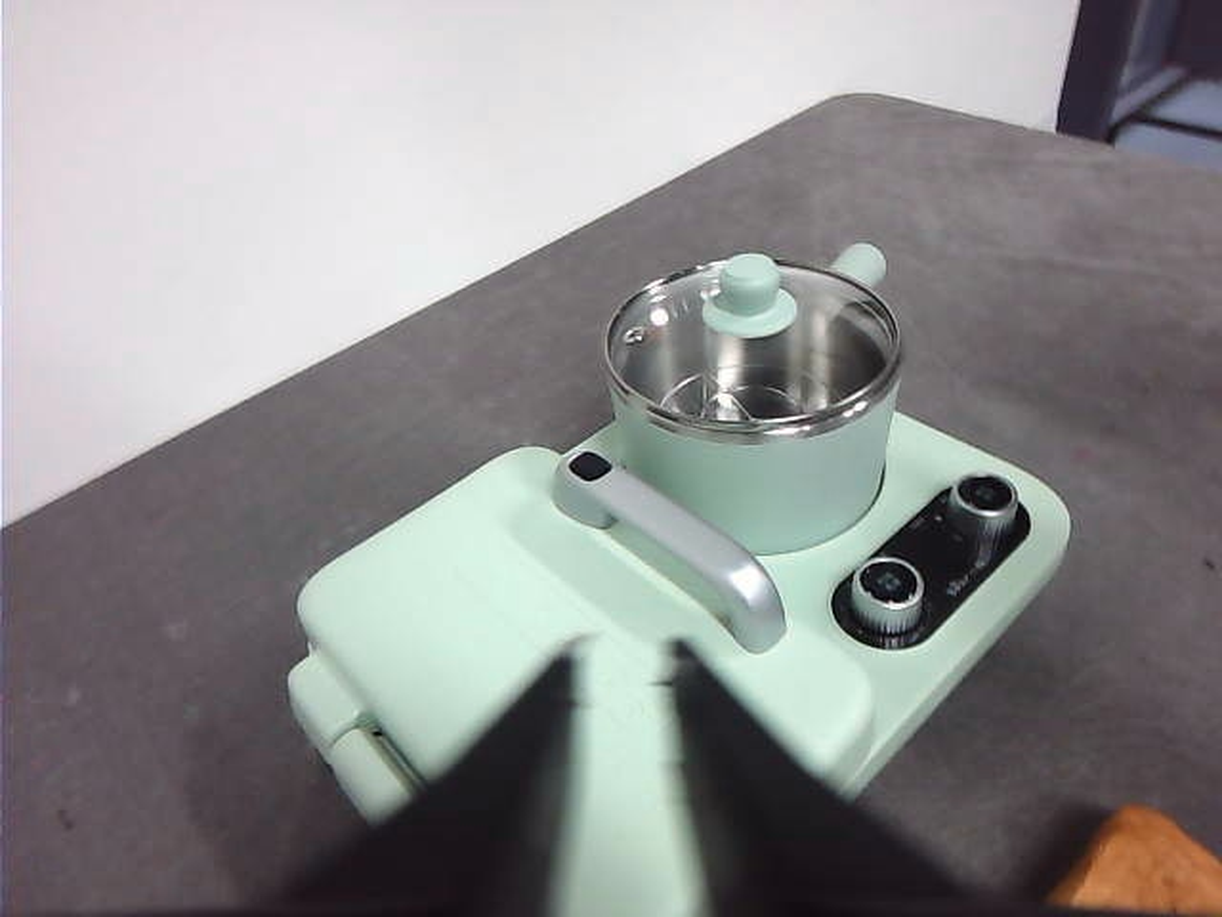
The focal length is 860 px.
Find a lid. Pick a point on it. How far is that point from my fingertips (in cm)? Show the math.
Where the fingertips would meet: pixel (632, 668), depth ≈ 12.3 cm
Lid: pixel (749, 344), depth ≈ 45.9 cm
Ahead = object depth - fingertip depth = 45.9 - 12.3 = 33.6 cm
Right of the fingertips ≈ 6.5 cm
Down from the fingertips ≈ -9.1 cm
Straight-line distance = sqrt(ahead^2 + right^2 + down^2) = sqrt(33.6^2 + 6.5^2 + (-9.1)^2) = 35.4 cm
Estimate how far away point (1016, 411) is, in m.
0.614
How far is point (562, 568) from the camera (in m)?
0.436
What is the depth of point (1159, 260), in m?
0.735
